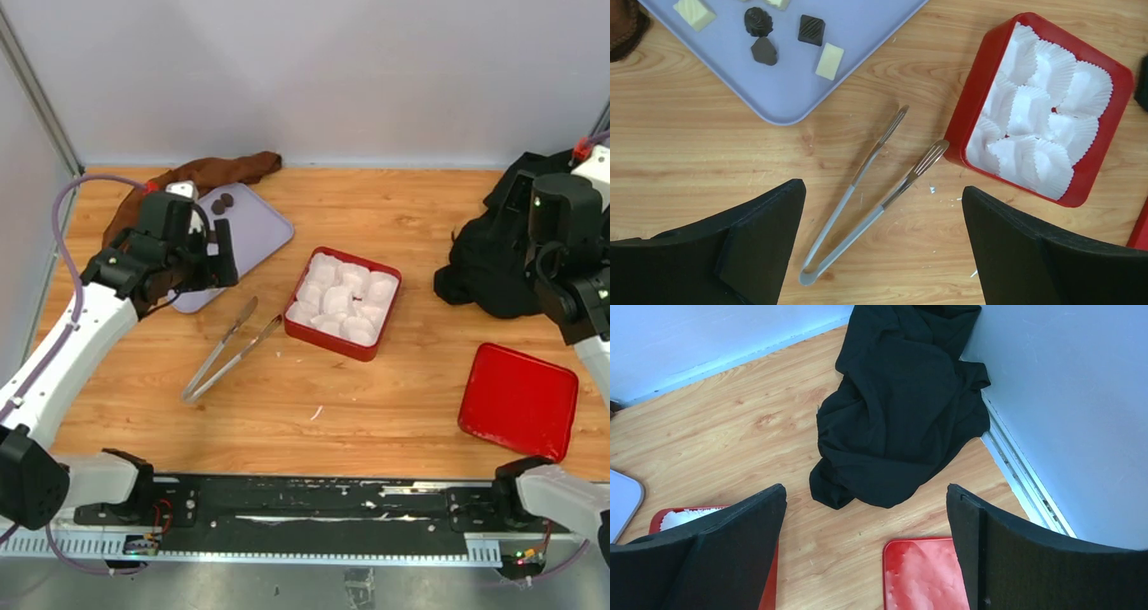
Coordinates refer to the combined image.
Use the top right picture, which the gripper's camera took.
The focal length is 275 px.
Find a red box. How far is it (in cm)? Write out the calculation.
Position in the image: (972, 98)
Edges: (1010, 183), (1070, 34)
Size in the image = √((1070 − 1010)² + (183 − 34)²) = 161 px
Physical size ≈ 19.1 cm
Distance = focal length × physical size / size in the image = 275 × 19.1 / 161 = 32.6 cm
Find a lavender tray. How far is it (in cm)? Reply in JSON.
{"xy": [800, 89], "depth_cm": 31.2}
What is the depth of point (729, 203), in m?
0.314
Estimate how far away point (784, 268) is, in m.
0.124
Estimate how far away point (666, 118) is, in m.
0.292
